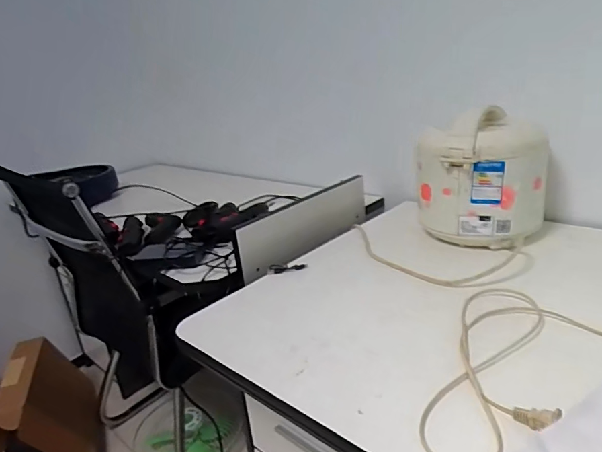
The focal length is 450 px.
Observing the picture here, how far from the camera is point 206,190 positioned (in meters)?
1.823

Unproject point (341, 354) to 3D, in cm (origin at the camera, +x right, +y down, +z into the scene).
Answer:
(5.3, 16.9, 59.5)

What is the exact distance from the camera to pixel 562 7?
1.635 m

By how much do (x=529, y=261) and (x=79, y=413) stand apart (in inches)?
49.91

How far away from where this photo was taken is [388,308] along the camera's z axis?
2.194 ft

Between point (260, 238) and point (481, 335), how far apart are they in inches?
17.15

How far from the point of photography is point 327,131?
2103 mm

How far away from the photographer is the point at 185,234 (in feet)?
3.510

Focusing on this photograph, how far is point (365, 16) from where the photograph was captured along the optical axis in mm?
1930

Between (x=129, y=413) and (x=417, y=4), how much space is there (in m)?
1.920

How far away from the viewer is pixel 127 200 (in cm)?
145.3

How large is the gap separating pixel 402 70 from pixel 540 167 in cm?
134.7

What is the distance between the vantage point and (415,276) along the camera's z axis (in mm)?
736

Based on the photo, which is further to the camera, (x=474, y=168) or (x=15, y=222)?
(x=15, y=222)

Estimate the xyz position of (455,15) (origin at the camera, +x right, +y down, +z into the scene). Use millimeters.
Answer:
(650, -884, 1901)

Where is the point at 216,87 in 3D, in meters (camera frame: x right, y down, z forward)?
(-0.358, -0.581, 1.907)

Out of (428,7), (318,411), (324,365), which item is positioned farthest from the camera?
(428,7)

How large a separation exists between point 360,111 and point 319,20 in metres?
0.427

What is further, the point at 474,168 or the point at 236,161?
the point at 236,161

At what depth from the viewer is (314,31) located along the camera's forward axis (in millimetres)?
1939

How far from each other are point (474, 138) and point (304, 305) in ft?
1.287

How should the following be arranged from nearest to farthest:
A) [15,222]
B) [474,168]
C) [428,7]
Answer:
[474,168], [15,222], [428,7]

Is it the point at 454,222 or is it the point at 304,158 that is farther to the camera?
the point at 304,158
